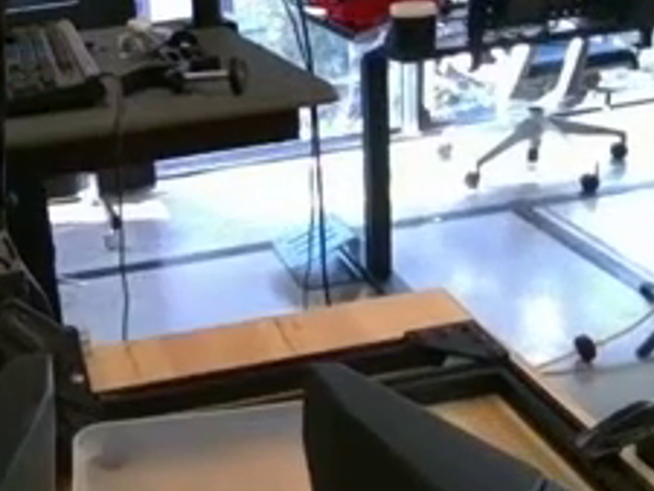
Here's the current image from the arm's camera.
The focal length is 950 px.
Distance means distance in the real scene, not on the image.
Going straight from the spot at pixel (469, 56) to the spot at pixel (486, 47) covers 0.06 metres.
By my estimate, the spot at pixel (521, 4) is 2.30 metres from the camera.
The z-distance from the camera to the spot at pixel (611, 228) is 3.25 metres.
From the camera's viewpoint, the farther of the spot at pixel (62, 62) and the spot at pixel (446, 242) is the spot at pixel (446, 242).
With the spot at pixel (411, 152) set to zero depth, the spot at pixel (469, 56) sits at -1.35 metres.
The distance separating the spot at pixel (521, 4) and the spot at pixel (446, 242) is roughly 1.05 metres.
